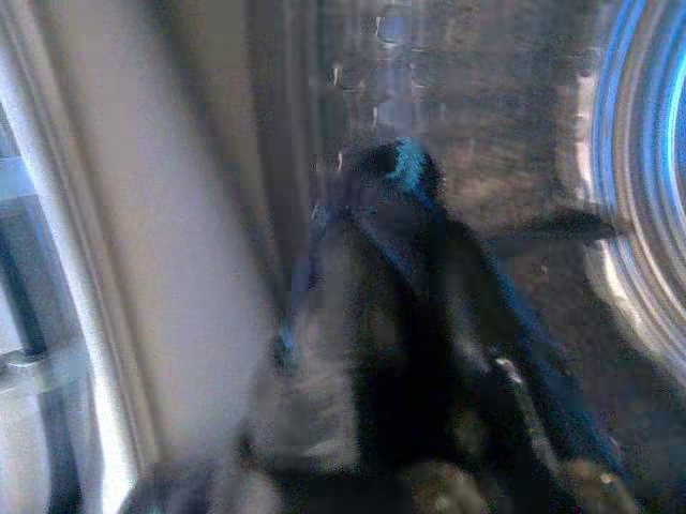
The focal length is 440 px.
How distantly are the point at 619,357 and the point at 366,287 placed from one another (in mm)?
504

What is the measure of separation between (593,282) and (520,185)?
134mm

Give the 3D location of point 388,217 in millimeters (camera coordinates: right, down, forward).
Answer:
(7, -5, 69)

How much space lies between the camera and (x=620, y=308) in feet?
1.541

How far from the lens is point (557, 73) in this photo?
1.444ft

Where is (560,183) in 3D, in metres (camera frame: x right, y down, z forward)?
(0.239, -0.076, 0.478)

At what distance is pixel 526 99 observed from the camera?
439 millimetres

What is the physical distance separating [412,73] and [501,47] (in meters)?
0.099

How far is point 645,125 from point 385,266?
19.44 inches

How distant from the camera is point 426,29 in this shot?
0.377 meters

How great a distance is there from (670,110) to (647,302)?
19.3cm

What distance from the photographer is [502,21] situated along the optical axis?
40.5 centimetres

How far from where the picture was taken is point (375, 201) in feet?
0.232

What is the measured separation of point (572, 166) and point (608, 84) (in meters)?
0.086

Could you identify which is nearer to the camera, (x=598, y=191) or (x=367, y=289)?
(x=367, y=289)

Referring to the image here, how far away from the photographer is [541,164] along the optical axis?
0.467 meters

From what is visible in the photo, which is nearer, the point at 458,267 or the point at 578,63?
the point at 458,267

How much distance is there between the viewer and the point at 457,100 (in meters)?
0.411

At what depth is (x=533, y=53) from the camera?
425 mm

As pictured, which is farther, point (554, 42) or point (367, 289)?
point (554, 42)

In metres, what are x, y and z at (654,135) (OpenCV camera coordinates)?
(0.312, -0.117, 0.434)
